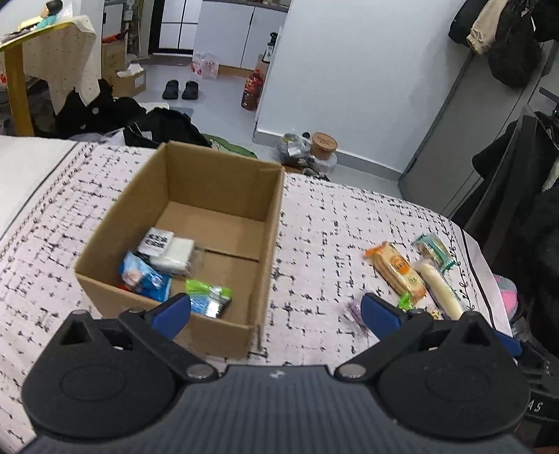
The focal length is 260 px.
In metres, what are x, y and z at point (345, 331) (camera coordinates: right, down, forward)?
(0.081, 0.116, 0.283)

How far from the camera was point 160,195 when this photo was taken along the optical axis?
313 mm

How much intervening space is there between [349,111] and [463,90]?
65.5cm

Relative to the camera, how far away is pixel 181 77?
73.28 inches

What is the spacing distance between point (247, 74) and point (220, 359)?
96.28 inches

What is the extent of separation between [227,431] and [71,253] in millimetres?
333

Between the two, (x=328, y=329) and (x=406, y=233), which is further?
(x=406, y=233)

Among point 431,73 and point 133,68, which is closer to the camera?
point 431,73

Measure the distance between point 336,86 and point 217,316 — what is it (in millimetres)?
1254

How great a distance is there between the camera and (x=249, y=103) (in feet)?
5.147

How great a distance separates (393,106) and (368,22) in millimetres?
479

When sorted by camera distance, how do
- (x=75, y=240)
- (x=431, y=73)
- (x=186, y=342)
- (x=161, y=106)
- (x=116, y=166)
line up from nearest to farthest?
(x=186, y=342) < (x=75, y=240) < (x=116, y=166) < (x=431, y=73) < (x=161, y=106)

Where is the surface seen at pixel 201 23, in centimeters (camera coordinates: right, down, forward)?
(-68.3, -189.2, 170.6)

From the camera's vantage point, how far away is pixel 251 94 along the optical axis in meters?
1.518

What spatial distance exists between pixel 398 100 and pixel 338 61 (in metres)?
0.379

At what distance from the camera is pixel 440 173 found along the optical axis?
111.6cm

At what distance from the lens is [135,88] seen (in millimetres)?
1440

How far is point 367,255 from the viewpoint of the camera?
34.7 centimetres

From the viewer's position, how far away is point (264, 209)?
1.131 ft

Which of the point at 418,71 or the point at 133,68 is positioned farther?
the point at 133,68

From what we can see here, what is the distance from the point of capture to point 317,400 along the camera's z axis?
4.9cm

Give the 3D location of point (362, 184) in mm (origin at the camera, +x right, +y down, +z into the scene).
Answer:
(478, -267, 1379)

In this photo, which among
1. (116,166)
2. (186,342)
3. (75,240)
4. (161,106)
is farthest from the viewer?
(161,106)
